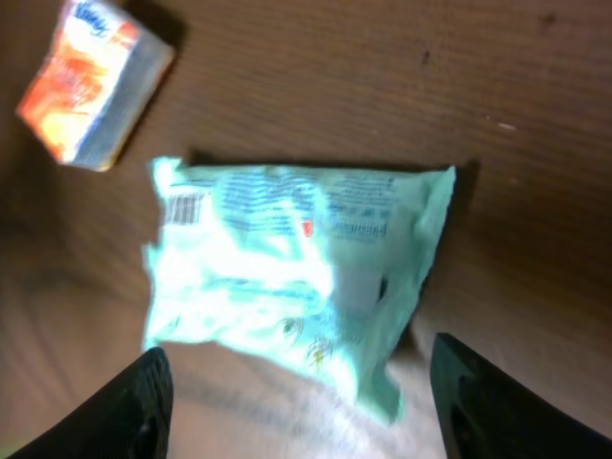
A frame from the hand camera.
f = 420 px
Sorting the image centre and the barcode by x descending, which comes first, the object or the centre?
the centre
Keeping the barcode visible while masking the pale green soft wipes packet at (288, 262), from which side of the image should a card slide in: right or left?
right
